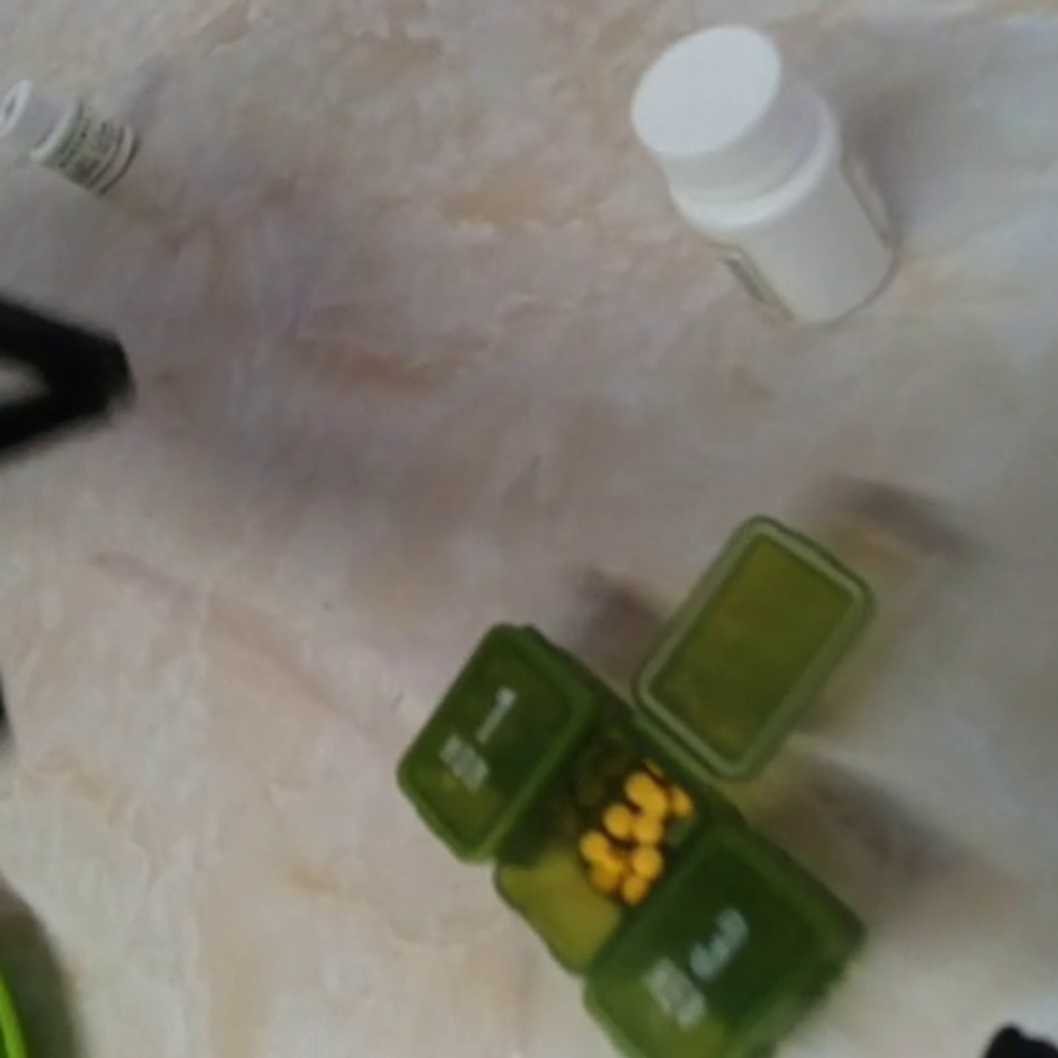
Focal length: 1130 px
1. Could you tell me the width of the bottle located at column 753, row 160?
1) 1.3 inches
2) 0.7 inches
1
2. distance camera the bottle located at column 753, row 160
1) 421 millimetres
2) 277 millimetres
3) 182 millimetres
3
